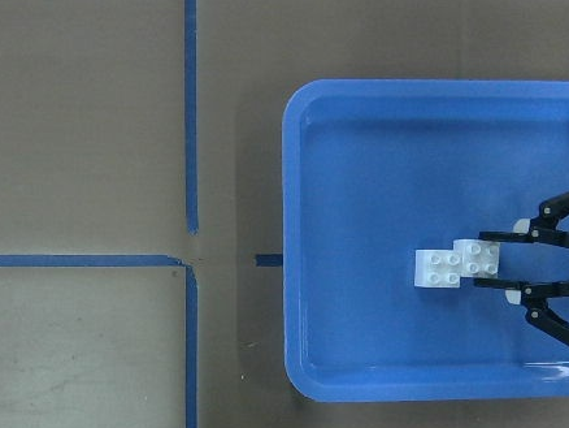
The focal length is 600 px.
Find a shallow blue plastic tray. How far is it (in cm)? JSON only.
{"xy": [399, 168], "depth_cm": 52.8}
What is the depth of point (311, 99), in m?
0.492
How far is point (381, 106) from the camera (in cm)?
51.2
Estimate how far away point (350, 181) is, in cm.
52.6
